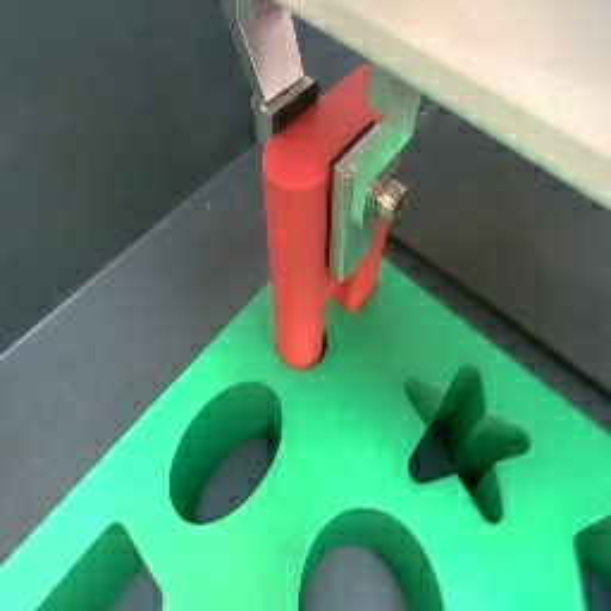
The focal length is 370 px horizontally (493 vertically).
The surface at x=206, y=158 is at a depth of 12 in.
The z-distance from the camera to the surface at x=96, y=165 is 10 in.
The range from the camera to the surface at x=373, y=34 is 3 in.
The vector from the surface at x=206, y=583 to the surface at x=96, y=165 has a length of 8 in.
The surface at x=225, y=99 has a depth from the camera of 12 in.
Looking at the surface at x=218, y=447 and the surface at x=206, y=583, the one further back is the surface at x=218, y=447.
